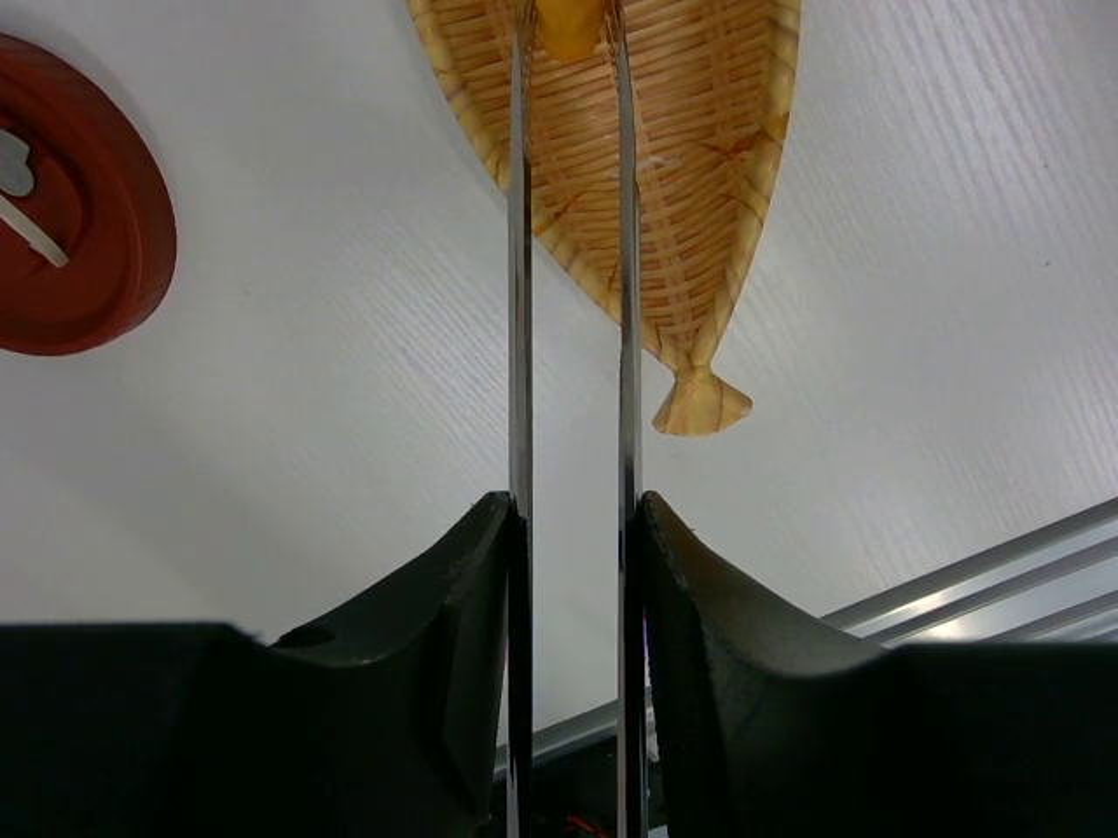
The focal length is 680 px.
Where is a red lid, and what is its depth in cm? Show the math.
Location: (98, 199)
Edges: (88, 81), (88, 348)
Span in the image = 348 - 81 = 267 px
Physical span: about 9.8 cm
Depth = focal length * physical span / span in the image = 680 * 9.8 / 267 = 25.0 cm
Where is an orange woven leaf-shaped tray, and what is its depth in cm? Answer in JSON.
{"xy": [711, 61], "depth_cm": 20.2}
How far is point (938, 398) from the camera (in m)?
0.265
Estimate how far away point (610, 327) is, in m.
0.262
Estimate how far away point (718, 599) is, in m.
0.087
